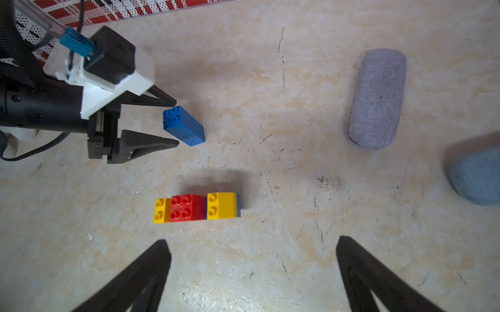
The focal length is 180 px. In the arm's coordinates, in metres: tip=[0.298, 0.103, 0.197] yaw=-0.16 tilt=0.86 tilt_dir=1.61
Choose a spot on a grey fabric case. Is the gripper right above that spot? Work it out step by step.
Grey fabric case: at (376, 98)
Where the gripper would land: (280, 237)
Offset right in the image: about 0.152 m
Offset up in the image: about 0.179 m
Image right, in the arm's axes = (cos(yaw), sin(yaw)) = (cos(-0.16), sin(-0.16)) = (0.987, -0.159)
Image up, in the arm's axes = (-sin(yaw), cos(yaw)) = (0.159, 0.987)
Move = offset right * image right + offset up * image up = 0.152 * (0.987, -0.159) + 0.179 * (0.159, 0.987) = (0.178, 0.153) m
Target = tip + move = (0.298, 0.103) + (0.178, 0.153) = (0.476, 0.256) m
Distance to move = sqrt(0.178^2 + 0.153^2) = 0.235 m
Lined up (within 0.02 m)? 0.235 >= 0.02, so no
